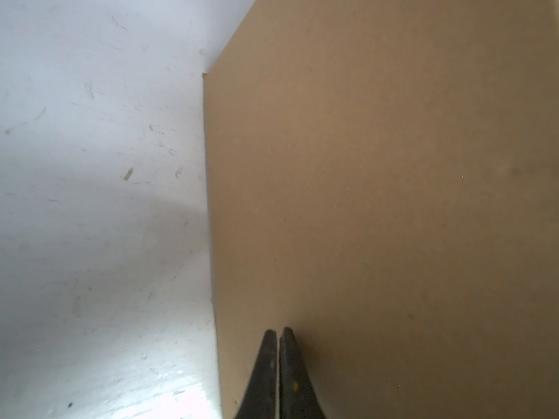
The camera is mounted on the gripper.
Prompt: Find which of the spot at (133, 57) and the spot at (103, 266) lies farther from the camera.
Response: spot at (133, 57)

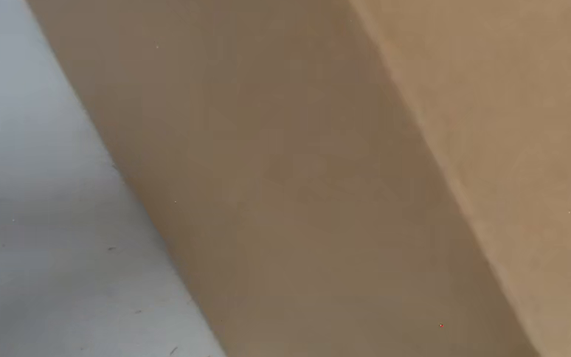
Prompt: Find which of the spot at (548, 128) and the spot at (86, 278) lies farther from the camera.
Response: spot at (86, 278)

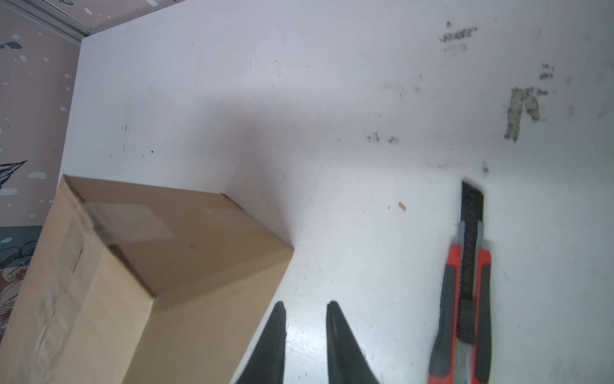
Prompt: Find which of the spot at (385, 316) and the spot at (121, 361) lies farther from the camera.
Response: spot at (385, 316)

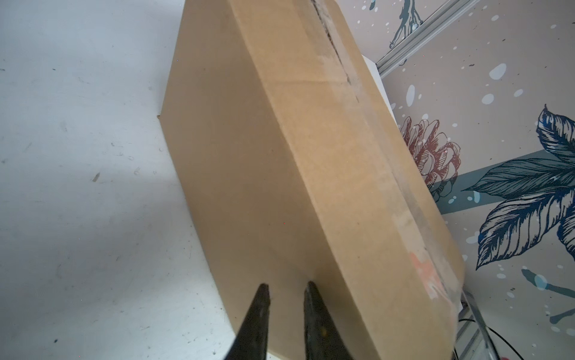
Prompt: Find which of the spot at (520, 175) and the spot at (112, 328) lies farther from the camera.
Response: spot at (520, 175)

